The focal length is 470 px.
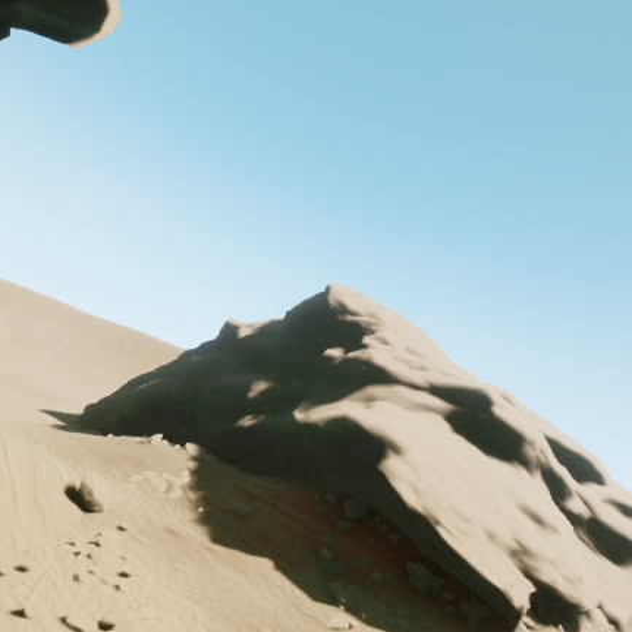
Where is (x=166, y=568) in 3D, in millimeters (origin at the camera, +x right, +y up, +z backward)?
(-5744, -9642, -18067)

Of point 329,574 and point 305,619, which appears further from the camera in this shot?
point 329,574

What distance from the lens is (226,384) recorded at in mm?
37758

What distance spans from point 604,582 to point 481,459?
9355 millimetres

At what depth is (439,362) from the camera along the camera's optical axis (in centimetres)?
3951

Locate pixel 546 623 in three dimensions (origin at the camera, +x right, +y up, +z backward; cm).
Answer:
(966, -1295, -2038)

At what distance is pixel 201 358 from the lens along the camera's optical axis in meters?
44.6

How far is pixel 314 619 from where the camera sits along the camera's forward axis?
16.9m

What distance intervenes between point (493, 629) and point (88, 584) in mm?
15246

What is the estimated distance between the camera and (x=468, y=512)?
21999 millimetres

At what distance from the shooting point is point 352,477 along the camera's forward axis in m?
26.3

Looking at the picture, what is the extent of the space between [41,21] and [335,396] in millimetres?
27918

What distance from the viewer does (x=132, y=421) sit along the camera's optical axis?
126ft

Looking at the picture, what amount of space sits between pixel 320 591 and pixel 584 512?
69.7 ft

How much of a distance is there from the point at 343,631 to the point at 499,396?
20.5 metres

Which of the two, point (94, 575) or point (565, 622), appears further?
point (565, 622)

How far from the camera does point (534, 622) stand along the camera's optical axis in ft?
65.5

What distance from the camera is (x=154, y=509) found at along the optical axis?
74.6 feet

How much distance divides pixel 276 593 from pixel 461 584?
8.49m

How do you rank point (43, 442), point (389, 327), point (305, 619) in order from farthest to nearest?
point (389, 327)
point (43, 442)
point (305, 619)

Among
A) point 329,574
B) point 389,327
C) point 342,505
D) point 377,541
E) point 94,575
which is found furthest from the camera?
point 389,327

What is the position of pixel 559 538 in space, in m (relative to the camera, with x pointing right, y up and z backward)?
(12.03, -11.03, -23.90)
